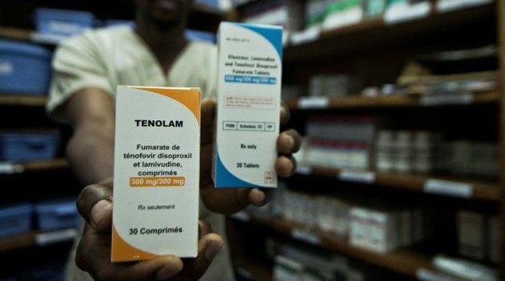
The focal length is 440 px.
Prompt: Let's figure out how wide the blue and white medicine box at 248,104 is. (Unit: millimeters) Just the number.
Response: 45

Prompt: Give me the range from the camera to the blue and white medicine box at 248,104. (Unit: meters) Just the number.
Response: 0.314

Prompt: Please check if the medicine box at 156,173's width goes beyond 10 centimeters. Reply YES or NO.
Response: NO.

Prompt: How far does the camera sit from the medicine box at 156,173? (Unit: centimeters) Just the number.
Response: 26.6

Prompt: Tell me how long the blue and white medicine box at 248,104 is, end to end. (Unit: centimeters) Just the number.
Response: 11.5

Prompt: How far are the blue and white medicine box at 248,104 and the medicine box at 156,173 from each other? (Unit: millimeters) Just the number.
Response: 85

